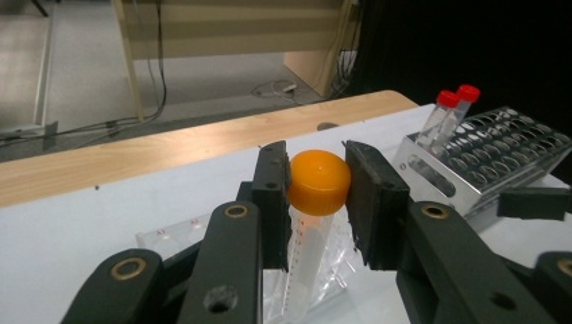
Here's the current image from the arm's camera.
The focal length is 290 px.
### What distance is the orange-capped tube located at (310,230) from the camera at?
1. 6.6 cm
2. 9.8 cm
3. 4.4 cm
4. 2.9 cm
2. 9.8 cm

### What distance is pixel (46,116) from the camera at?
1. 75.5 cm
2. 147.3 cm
2. 147.3 cm

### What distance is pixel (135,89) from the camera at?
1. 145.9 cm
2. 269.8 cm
1. 145.9 cm

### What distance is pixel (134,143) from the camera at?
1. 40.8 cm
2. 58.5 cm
1. 40.8 cm

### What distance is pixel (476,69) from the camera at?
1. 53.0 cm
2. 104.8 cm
2. 104.8 cm

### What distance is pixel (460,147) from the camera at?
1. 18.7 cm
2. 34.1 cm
2. 34.1 cm

